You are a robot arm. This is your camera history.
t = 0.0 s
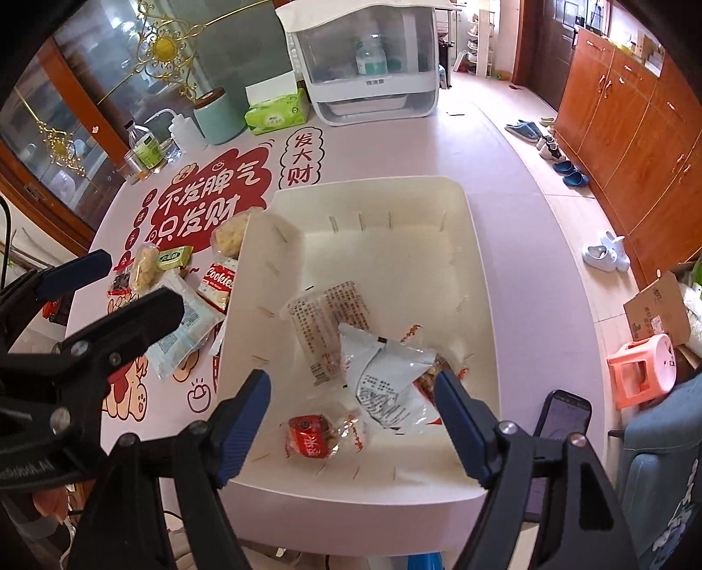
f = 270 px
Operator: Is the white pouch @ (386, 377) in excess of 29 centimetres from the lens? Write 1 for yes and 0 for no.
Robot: 0
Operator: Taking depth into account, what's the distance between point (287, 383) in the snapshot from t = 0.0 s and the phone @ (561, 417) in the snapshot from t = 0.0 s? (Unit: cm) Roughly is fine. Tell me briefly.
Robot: 32 centimetres or so.
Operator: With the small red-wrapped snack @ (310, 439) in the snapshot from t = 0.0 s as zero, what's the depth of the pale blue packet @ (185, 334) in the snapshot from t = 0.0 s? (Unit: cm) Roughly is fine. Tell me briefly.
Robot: Just about 6 centimetres.
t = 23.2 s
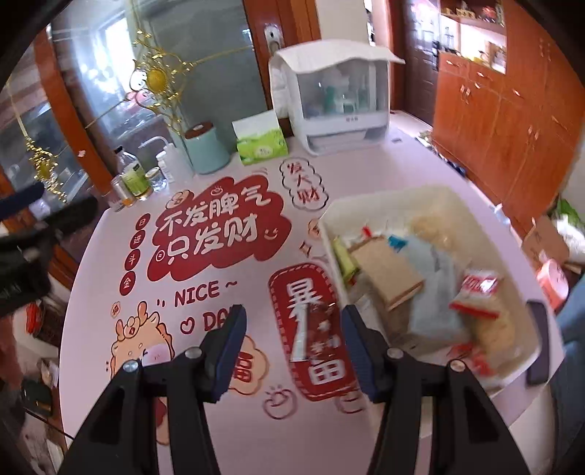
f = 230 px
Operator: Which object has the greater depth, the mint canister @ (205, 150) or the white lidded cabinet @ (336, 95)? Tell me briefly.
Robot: The mint canister is farther.
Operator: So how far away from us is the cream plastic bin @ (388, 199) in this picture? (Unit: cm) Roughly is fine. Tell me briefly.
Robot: The camera is 32 centimetres from the cream plastic bin @ (388, 199).
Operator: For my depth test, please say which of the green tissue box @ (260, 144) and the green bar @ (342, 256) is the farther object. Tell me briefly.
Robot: The more distant is the green tissue box.
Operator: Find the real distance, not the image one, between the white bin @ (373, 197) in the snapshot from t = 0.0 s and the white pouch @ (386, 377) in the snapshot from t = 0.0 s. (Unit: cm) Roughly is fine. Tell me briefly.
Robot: About 20 centimetres, straight-line.
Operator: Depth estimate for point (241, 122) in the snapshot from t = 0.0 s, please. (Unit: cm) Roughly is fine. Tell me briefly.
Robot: Estimated at 52 centimetres.
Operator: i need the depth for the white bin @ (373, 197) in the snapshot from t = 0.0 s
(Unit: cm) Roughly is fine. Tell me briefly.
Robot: Approximately 30 centimetres.
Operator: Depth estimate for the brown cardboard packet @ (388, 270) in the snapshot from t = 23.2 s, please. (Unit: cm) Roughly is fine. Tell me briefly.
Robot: Estimated at 26 centimetres.
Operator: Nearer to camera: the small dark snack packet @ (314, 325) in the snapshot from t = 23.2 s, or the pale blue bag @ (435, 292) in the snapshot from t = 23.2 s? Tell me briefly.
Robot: The pale blue bag is nearer the lens.
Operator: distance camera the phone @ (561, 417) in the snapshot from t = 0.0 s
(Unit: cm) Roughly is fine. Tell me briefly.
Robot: It's 21 centimetres away.
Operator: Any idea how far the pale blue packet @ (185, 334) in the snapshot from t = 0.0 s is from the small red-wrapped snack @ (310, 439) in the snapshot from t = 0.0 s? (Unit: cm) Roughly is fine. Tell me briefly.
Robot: ~21 centimetres
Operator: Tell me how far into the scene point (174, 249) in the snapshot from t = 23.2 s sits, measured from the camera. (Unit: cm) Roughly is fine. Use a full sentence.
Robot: The camera is 43 centimetres from point (174, 249) in the snapshot from t = 23.2 s.
